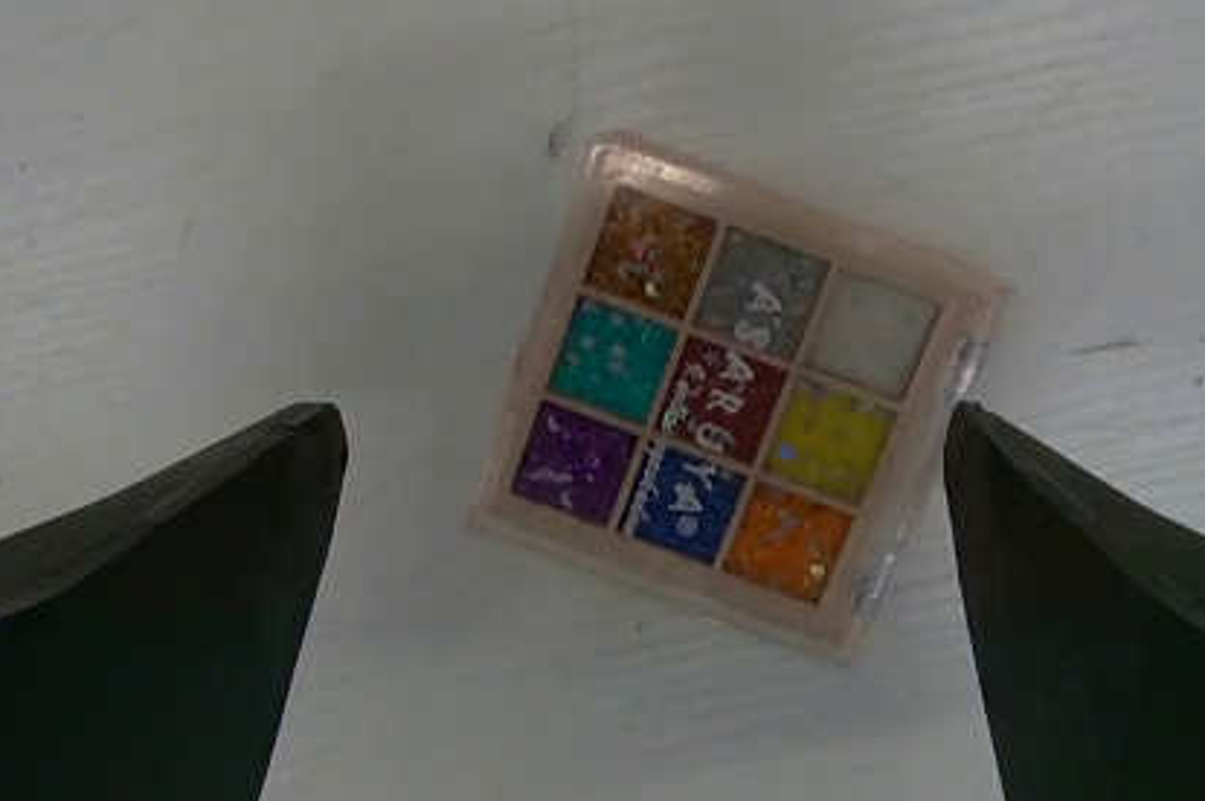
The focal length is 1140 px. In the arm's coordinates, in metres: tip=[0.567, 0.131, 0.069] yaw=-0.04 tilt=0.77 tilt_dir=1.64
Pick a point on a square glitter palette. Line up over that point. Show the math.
Square glitter palette: pixel (741, 370)
Spot straight below the gripper: (675, 385)
Offset right in the picture ≈ 0.011 m
Offset up in the picture ≈ 0.002 m
Picture right, in the arm's axes = (cos(yaw), sin(yaw)) = (cos(-0.04), sin(-0.04)) = (0.999, -0.040)
Picture up, in the arm's axes = (-sin(yaw), cos(yaw)) = (0.040, 0.999)
Move = offset right × picture right + offset up × picture up = 0.011 × (0.999, -0.040) + 0.002 × (0.040, 0.999) = (0.011, 0.002) m
New position = tip + move = (0.567, 0.131) + (0.011, 0.002) = (0.578, 0.133) m
Distance to move = √(0.011² + 0.002²) = 0.011 m
Already lined up (within 0.02 m)? 0.011 < 0.02, so yes
